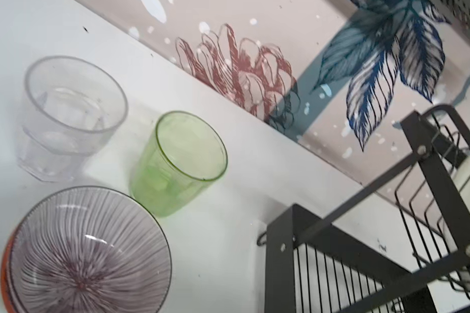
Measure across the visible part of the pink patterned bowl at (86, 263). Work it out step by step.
Physical size ~ 11.6 cm
Edge pixels: (2, 259), (170, 277)
Apparent size = sqrt((170 - 2)**2 + (277 - 259)**2) = 169 px
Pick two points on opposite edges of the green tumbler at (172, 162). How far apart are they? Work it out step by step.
Physical size ~ 6.8 cm
Edge pixels: (148, 141), (204, 189)
Apparent size = sqrt((204 - 148)**2 + (189 - 141)**2) = 74 px
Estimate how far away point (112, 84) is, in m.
0.333
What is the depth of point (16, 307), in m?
0.205
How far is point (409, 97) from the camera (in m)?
0.673
